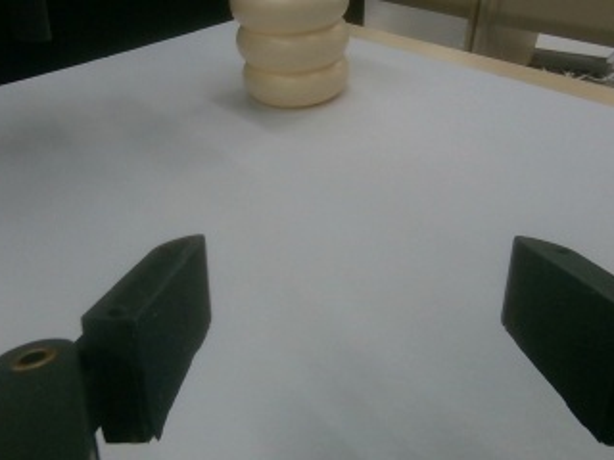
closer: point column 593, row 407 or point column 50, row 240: Point column 593, row 407
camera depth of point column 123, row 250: 0.258 meters
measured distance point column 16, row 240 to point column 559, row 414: 0.316 meters
